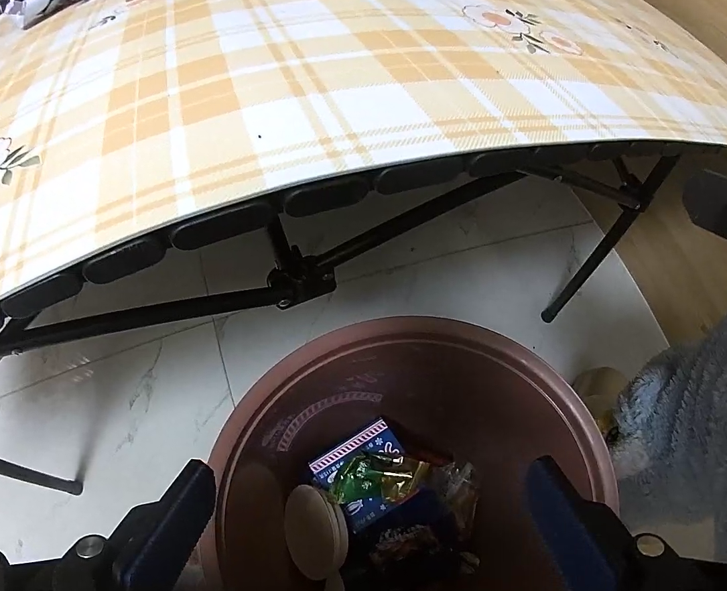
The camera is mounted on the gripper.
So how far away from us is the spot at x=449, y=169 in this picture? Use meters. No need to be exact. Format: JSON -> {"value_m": 0.12}
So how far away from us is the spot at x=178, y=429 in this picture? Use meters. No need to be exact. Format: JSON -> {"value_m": 0.53}
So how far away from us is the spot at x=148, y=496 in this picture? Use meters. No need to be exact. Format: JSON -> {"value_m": 0.48}
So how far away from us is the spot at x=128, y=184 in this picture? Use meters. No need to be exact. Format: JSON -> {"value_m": 0.10}
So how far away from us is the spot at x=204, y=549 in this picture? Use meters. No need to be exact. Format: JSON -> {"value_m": 0.18}
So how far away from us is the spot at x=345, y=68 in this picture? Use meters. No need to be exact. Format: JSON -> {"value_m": 0.14}
